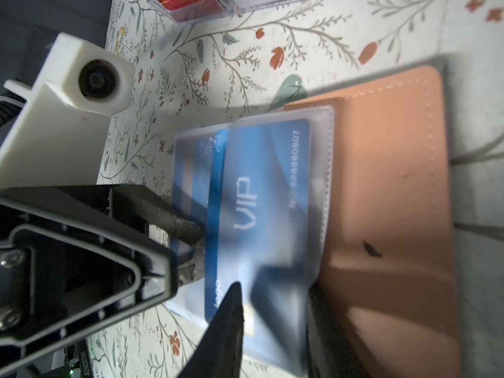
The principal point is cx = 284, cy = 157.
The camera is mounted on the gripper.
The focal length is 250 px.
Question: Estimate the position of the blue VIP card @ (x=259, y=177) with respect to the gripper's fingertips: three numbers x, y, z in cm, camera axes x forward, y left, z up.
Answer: (0.5, 0.5, 4.2)

